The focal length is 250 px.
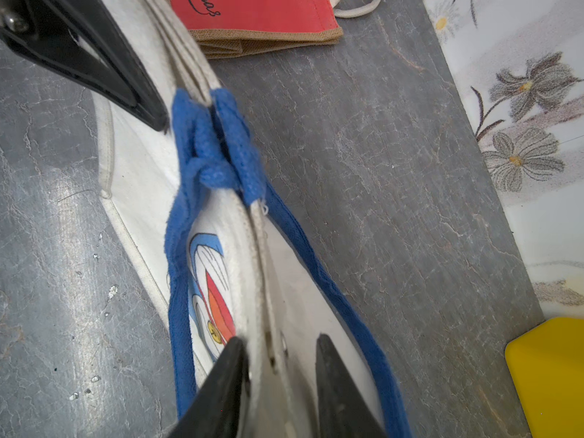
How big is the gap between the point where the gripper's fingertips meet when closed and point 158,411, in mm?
235

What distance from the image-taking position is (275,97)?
350 mm

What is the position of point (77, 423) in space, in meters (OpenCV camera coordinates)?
(-0.200, 0.177, 0.220)

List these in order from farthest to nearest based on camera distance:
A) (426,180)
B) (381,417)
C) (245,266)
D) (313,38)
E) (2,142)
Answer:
1. (426,180)
2. (313,38)
3. (2,142)
4. (381,417)
5. (245,266)

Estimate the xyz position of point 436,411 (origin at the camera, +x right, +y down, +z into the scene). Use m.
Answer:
(0.189, 0.238, 0.348)

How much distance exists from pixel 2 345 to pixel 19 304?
0.109ft

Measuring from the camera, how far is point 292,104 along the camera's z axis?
357 millimetres

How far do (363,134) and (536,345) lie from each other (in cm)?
37.3

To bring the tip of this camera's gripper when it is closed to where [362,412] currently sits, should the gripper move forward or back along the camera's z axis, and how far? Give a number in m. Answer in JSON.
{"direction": "back", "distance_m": 0.032}

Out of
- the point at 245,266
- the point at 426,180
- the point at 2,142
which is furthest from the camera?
the point at 426,180

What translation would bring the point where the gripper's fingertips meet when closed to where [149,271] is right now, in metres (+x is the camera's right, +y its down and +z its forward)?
(-0.147, 0.004, 0.158)

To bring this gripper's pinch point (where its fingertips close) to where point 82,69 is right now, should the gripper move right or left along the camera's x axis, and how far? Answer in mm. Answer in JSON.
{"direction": "left", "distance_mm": 88}

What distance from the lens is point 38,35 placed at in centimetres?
9.7

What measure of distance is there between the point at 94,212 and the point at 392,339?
0.39m

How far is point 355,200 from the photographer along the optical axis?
364mm

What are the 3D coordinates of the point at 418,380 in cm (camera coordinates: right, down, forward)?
(16.6, 20.1, 34.7)

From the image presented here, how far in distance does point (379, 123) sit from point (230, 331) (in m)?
0.38

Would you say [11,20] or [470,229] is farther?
[470,229]

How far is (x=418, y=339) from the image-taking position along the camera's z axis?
358 mm

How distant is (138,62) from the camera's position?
0.09m

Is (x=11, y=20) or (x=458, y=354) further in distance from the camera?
(x=458, y=354)

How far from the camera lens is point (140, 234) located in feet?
0.81

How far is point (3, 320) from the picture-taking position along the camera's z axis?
21.4cm

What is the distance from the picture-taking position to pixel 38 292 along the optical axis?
0.741ft

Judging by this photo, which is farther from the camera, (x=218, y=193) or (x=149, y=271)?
(x=149, y=271)

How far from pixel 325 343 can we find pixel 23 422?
30.7 centimetres

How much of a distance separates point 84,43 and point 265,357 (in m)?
0.15
